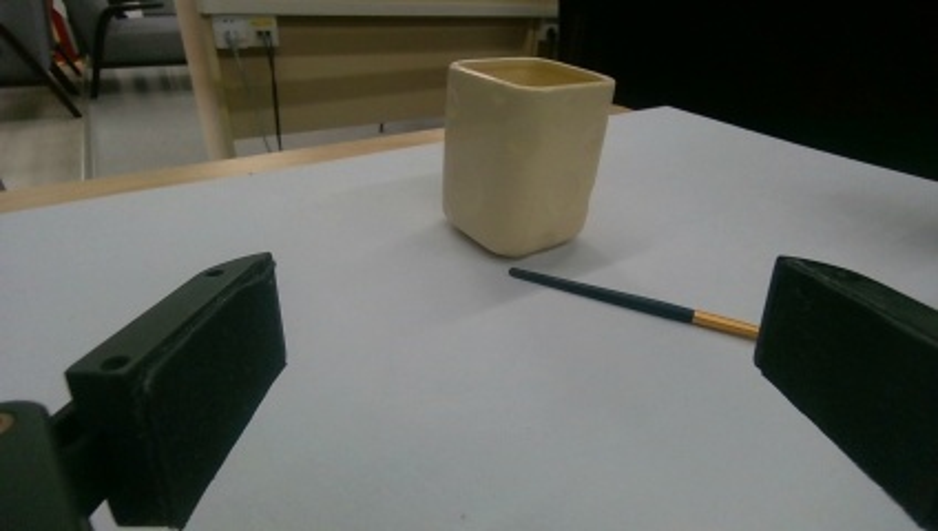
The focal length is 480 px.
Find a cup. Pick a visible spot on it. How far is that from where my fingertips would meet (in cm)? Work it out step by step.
Where the fingertips would meet: at (511, 274), depth: about 11.2 cm
Cup: at (525, 102), depth: about 25.9 cm
Forward = object depth - fingertip depth = 25.9 - 11.2 = 14.7 cm
Right of the fingertips: about 2.1 cm
Down from the fingertips: about -9.0 cm
Distance = sqrt(forward^2 + right^2 + down^2) = sqrt(14.7^2 + 2.1^2 + (-9.0)^2) = 17.4 cm
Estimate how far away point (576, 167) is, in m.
0.299
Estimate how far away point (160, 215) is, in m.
0.341
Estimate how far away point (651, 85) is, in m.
1.393
